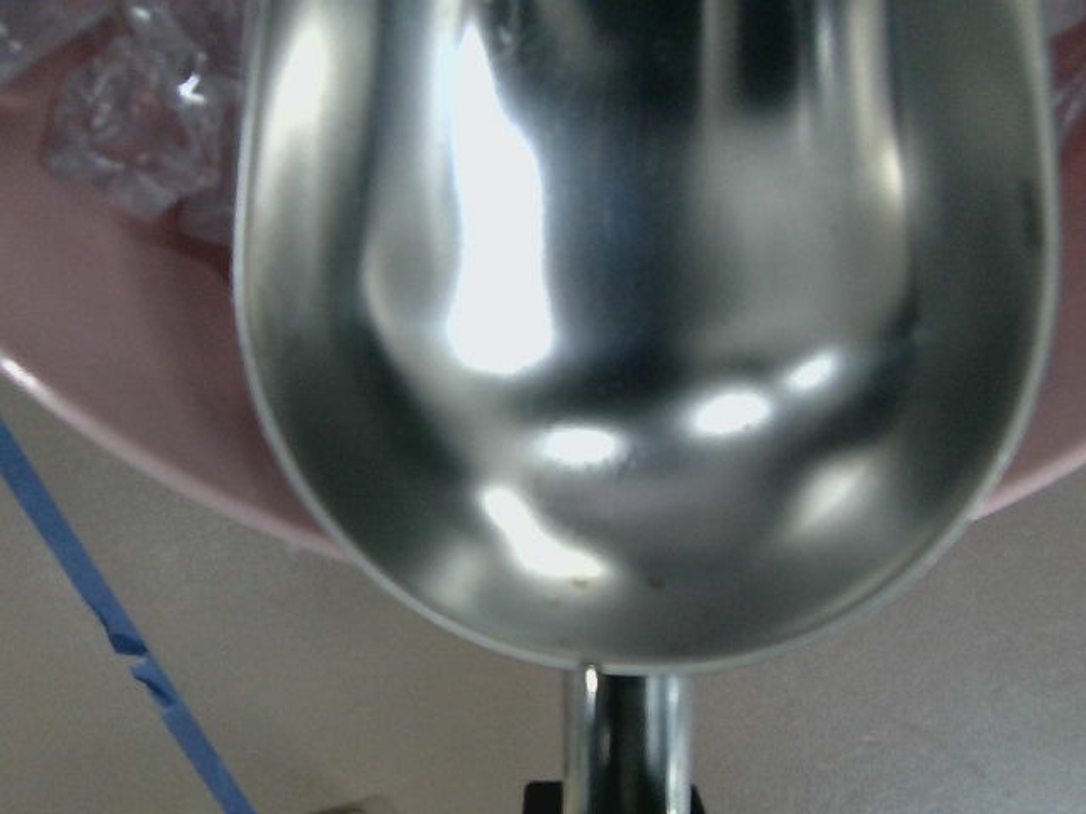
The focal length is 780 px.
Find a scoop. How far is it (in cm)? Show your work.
Position in the image: (647, 304)
Endpoints: (260, 407), (1027, 407)
Apparent span = 1027 − 260 = 767 px
Real span ≈ 10.5 cm
Depth = focal length × real span / apparent span = 780 × 10.5 / 767 = 10.7 cm
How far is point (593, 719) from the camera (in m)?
0.104
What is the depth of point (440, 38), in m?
0.110
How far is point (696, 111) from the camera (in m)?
0.109
